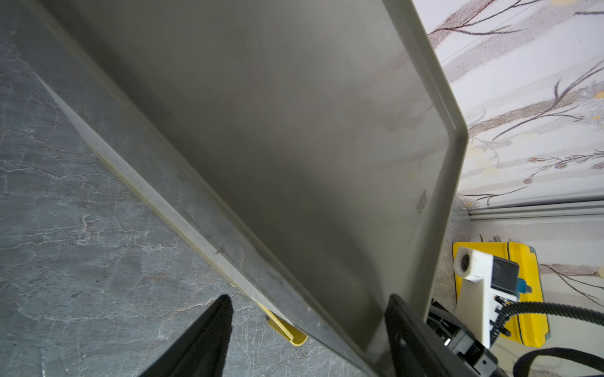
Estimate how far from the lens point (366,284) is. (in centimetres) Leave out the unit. 9.5
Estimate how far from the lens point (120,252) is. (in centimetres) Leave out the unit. 20.0
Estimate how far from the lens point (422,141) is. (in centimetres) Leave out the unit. 14.6
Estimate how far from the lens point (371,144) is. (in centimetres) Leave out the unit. 11.3
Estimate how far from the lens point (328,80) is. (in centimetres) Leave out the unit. 10.1
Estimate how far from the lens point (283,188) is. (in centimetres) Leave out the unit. 7.9
